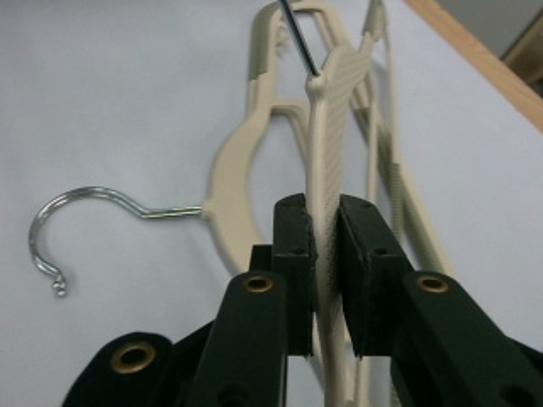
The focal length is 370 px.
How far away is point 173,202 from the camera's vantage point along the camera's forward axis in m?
0.20

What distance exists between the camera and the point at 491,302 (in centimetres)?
20.8

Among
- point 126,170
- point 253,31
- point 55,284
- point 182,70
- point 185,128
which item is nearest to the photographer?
point 55,284

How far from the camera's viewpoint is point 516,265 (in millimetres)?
227

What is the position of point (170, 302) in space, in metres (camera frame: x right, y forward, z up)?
(-0.046, 0.170, -0.045)

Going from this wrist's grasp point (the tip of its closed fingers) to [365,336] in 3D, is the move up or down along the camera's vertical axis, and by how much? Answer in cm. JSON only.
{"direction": "down", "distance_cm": 2.2}

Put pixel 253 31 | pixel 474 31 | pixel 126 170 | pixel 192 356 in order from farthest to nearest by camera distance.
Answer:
pixel 474 31 → pixel 253 31 → pixel 126 170 → pixel 192 356

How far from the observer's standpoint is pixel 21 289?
0.525 feet

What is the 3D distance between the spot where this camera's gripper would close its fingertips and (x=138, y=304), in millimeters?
100

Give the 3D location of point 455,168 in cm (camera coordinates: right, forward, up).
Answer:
(13.5, 26.2, 2.5)

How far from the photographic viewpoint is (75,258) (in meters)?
0.17

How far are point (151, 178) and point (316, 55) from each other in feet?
0.57

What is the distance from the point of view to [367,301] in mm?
74

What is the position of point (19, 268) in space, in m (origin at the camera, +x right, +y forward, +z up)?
(-0.109, 0.164, -0.028)

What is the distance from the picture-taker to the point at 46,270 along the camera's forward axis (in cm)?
16.5

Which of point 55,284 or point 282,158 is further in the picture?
point 282,158

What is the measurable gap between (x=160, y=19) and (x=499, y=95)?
299 millimetres

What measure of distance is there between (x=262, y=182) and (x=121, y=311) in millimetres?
100

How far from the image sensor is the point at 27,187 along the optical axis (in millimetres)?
185

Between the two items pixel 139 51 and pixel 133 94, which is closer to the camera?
pixel 133 94

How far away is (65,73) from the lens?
22.9cm

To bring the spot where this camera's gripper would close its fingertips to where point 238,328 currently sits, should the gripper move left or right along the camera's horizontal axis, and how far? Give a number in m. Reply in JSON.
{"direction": "left", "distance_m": 0.020}

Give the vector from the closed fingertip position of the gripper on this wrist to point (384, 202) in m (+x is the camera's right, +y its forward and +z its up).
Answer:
(0.057, 0.119, 0.007)

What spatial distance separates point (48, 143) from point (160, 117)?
6.1 cm

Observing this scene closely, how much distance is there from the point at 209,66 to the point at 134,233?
136mm

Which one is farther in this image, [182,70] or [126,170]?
[182,70]
